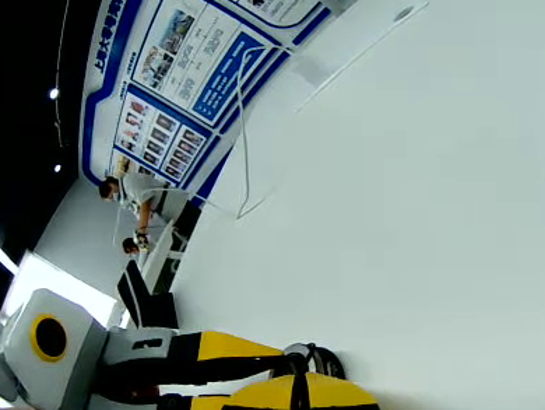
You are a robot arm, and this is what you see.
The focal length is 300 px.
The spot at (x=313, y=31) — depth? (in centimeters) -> 190.8 centimeters
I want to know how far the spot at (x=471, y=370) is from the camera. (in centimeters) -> 7.4 centimeters
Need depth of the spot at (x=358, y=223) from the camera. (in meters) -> 0.184 meters
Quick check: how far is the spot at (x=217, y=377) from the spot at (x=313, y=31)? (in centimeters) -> 226.3 centimeters
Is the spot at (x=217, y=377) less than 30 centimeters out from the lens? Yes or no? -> yes
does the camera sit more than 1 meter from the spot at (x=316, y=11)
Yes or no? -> yes
